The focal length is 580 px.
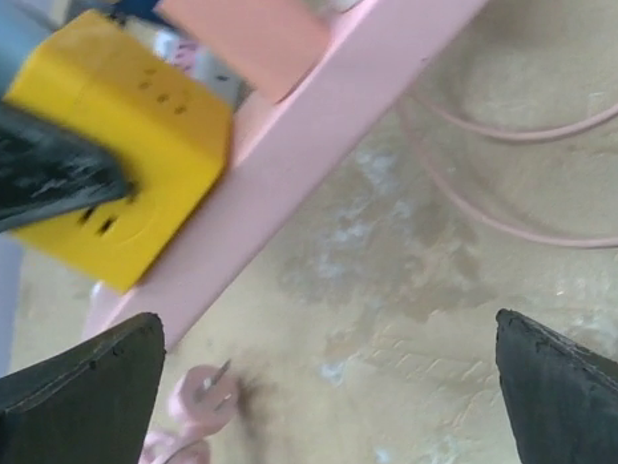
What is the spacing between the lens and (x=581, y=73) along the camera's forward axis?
0.204m

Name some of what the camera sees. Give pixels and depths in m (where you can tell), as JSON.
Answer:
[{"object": "strip", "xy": [344, 75], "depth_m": 0.163}, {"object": "small pink cable plug", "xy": [205, 391]}, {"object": "yellow plug", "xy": [125, 141], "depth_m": 0.163}]

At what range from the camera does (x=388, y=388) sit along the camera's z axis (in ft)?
0.840

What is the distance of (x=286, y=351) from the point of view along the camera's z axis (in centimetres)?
31.2

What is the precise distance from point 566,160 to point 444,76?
71 millimetres

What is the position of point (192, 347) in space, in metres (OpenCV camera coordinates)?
(-0.077, 0.076, 0.385)

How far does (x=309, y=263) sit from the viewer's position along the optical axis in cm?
30.6

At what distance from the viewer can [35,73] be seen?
6.03 inches

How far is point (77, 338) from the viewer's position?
53.5 cm

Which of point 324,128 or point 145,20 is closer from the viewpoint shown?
point 324,128

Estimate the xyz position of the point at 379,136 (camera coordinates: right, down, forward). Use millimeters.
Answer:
(34, -46, 277)

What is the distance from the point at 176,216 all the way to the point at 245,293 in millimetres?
176

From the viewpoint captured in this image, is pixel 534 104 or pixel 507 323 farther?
pixel 534 104

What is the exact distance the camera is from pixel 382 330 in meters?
0.263

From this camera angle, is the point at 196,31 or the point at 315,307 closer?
the point at 196,31

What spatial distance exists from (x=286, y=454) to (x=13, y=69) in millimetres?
223

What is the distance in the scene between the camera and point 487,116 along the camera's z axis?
232mm

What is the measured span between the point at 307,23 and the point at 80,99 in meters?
0.065
